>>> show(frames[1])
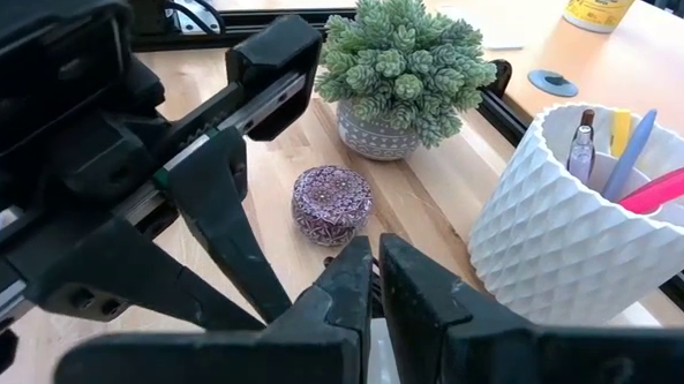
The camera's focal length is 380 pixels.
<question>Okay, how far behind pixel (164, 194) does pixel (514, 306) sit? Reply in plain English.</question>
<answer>The extra depth of pixel (514, 306) over pixel (164, 194) is 14.1 centimetres.</answer>
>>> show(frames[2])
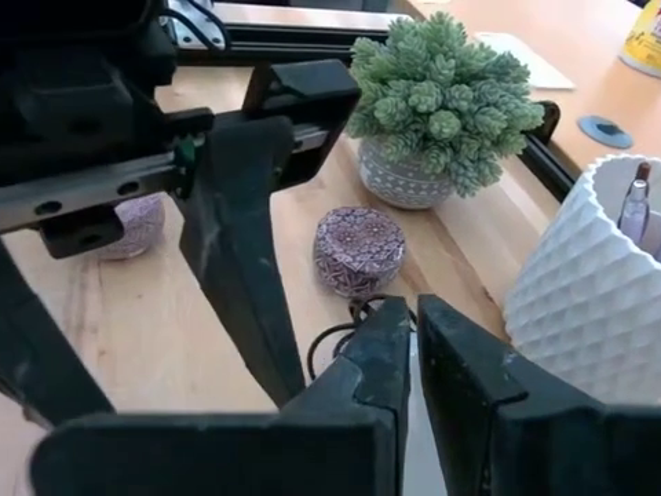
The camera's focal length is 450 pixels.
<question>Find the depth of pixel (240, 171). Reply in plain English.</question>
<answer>The depth of pixel (240, 171) is 13.2 centimetres.</answer>
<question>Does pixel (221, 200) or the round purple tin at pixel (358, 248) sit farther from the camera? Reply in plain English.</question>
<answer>In terms of distance to the camera, between pixel (221, 200) and the round purple tin at pixel (358, 248) the larger belongs to the round purple tin at pixel (358, 248).</answer>
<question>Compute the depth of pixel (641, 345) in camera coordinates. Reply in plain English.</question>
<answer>The depth of pixel (641, 345) is 21.6 centimetres.</answer>
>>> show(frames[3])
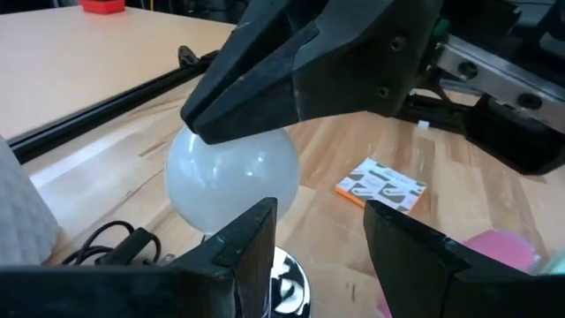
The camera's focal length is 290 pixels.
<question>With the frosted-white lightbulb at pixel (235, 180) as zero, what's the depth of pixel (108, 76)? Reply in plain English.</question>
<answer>The distance from the camera to pixel (108, 76) minus the distance to the frosted-white lightbulb at pixel (235, 180) comes out to 42.3 centimetres.</answer>
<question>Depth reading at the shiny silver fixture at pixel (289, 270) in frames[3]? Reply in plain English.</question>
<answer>The range from the camera to the shiny silver fixture at pixel (289, 270) in frames[3] is 22.9 centimetres.</answer>
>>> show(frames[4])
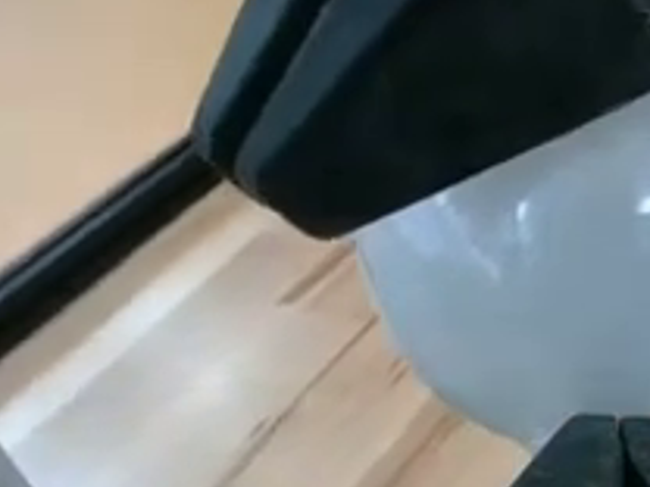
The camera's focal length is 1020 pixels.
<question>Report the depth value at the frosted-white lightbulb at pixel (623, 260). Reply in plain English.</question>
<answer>The frosted-white lightbulb at pixel (623, 260) appears at a camera distance of 10.7 centimetres.</answer>
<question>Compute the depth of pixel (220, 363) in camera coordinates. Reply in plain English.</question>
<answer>From the viewpoint of this photo, pixel (220, 363) is 35.6 centimetres away.</answer>
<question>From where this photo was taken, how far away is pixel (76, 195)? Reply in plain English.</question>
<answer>The distance from the camera to pixel (76, 195) is 53.3 centimetres.</answer>
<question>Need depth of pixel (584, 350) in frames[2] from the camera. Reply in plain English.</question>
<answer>Seen from the camera, pixel (584, 350) in frames[2] lies at a depth of 23.9 centimetres.</answer>
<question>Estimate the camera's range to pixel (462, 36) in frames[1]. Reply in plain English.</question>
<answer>The estimated depth of pixel (462, 36) in frames[1] from the camera is 30.1 centimetres.</answer>
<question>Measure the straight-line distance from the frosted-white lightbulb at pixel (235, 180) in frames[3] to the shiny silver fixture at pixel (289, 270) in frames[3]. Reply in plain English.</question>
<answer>The distance from the frosted-white lightbulb at pixel (235, 180) in frames[3] to the shiny silver fixture at pixel (289, 270) in frames[3] is 13.9 centimetres.</answer>
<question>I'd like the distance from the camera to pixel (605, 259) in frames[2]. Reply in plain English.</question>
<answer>From where the picture was taken, pixel (605, 259) in frames[2] is about 21.1 centimetres away.</answer>
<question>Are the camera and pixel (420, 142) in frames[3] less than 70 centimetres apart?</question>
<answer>Yes.</answer>
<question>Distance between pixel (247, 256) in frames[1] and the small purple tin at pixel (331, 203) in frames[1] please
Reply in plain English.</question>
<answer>From pixel (247, 256) in frames[1] to the small purple tin at pixel (331, 203) in frames[1] it is 15.0 centimetres.</answer>
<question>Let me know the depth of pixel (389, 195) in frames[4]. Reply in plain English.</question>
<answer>From the lens, pixel (389, 195) in frames[4] is about 10.4 centimetres away.</answer>
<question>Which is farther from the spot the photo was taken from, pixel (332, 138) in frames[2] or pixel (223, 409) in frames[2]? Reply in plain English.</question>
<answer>Between pixel (223, 409) in frames[2] and pixel (332, 138) in frames[2], the one that lies farther from the camera is pixel (223, 409) in frames[2].</answer>
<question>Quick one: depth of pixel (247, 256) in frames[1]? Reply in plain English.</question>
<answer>The z-distance from the camera to pixel (247, 256) in frames[1] is 12.5 centimetres.</answer>
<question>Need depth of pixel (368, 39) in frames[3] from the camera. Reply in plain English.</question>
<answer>Relative to the camera, pixel (368, 39) in frames[3] sits at a depth of 9.2 centimetres.</answer>
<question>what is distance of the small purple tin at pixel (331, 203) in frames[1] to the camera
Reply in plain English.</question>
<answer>The camera sees the small purple tin at pixel (331, 203) in frames[1] at a depth of 27.3 centimetres.</answer>
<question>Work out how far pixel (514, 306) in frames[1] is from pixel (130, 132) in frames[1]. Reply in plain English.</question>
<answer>The vector from pixel (514, 306) in frames[1] to pixel (130, 132) in frames[1] has a length of 25.3 centimetres.</answer>
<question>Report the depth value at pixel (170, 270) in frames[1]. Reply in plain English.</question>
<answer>The distance from the camera to pixel (170, 270) in frames[1] comes out to 11.0 centimetres.</answer>
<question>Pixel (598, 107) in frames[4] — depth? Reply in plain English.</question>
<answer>The estimated depth of pixel (598, 107) in frames[4] from the camera is 9.7 centimetres.</answer>
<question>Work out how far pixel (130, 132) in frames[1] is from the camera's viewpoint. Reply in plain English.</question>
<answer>Along the camera's viewing axis, pixel (130, 132) in frames[1] is 11.1 centimetres out.</answer>
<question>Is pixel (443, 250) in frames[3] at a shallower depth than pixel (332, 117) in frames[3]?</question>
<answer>Yes.</answer>
